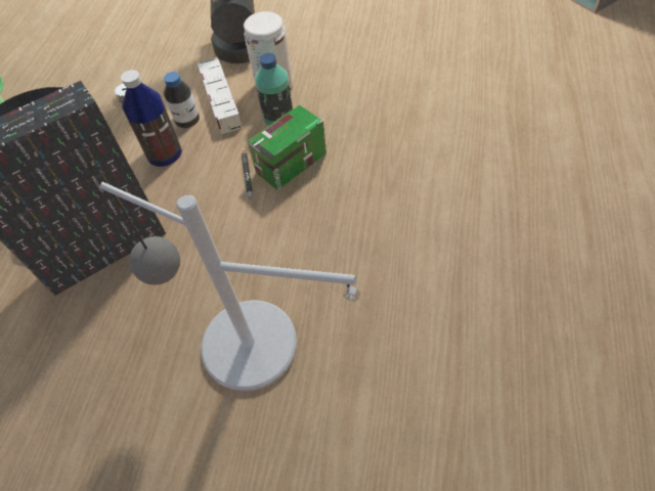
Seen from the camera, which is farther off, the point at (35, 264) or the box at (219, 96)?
box at (219, 96)
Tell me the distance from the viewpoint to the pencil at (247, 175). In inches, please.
39.6
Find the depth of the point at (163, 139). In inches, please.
39.3
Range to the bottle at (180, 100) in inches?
41.2
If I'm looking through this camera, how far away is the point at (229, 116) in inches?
41.6
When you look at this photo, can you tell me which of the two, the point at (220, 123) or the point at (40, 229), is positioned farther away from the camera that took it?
point at (220, 123)
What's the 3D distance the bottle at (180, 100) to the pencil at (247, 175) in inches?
8.0
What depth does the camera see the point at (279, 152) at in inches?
36.7
